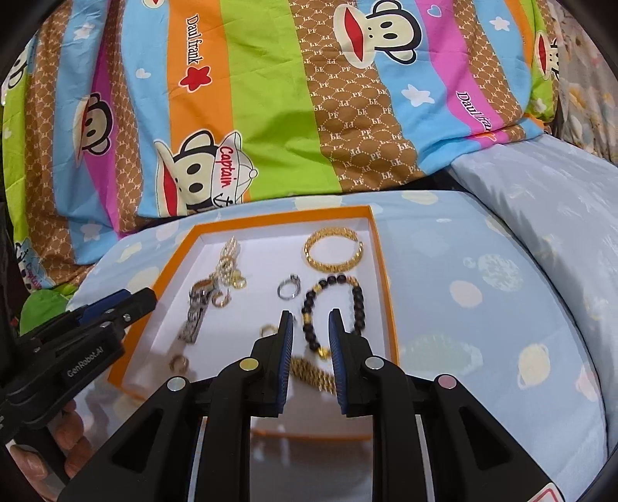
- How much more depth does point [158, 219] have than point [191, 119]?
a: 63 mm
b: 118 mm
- a: 63 mm
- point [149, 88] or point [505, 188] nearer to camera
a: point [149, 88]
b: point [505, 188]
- b: point [505, 188]
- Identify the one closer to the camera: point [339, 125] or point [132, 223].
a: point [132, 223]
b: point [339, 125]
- b: point [339, 125]
